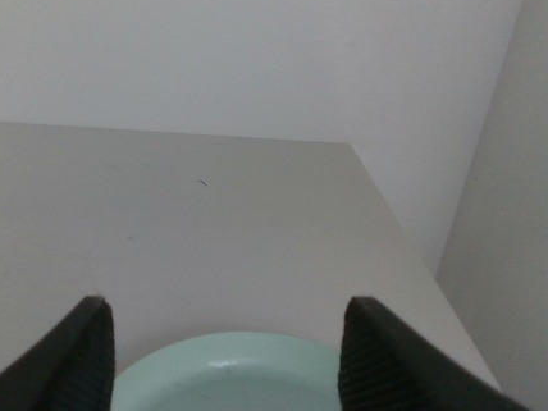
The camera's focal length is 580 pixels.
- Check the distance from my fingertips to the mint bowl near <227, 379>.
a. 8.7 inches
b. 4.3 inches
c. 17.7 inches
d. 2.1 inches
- a
